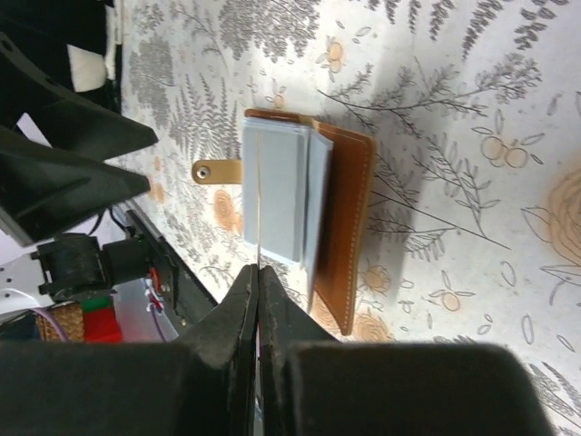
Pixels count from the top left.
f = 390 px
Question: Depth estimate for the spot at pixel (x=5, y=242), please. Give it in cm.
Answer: Maybe 72.2 cm.

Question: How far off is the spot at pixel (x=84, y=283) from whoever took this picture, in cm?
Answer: 48.7 cm.

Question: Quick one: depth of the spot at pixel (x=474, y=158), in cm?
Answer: Looks like 17.8 cm.

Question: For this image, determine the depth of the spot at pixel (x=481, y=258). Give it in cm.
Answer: Roughly 18.3 cm.

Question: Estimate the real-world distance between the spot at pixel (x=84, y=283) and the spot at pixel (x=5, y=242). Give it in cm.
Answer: Around 37.5 cm, point to point.

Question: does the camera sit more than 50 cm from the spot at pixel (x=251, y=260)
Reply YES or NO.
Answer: NO

